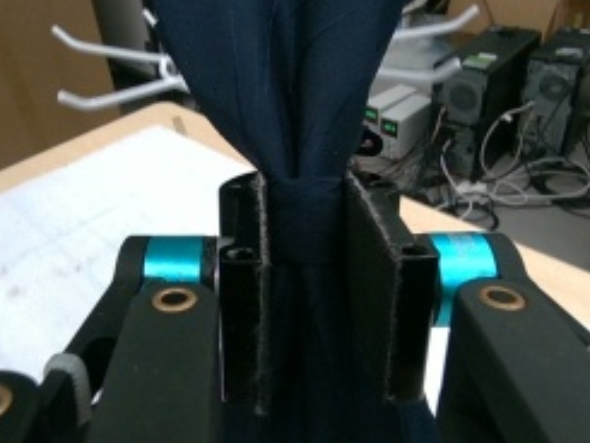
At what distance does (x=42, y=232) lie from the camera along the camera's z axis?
50.0 cm

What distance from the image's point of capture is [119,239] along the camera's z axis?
0.483 m

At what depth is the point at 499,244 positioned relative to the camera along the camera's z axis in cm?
8.8

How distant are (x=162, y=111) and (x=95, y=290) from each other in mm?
393

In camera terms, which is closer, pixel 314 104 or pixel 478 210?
pixel 314 104

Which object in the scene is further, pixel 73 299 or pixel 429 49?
pixel 429 49

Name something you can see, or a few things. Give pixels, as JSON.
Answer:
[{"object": "dark navy bow tie", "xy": [282, 54]}]

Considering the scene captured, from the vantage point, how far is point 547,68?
155.5 centimetres

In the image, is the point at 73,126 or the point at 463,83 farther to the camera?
the point at 73,126

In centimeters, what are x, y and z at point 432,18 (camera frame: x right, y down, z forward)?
(74.8, -112.0, 289.1)

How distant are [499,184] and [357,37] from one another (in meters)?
1.649

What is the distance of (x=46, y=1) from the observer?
1758 millimetres

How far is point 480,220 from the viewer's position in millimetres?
1502

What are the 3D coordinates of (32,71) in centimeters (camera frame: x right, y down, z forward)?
(-96.6, -55.4, 182.3)

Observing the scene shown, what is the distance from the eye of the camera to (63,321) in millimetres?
402

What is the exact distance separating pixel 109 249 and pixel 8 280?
3.56 inches

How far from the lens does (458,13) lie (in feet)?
8.227

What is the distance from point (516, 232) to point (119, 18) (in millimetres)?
1860
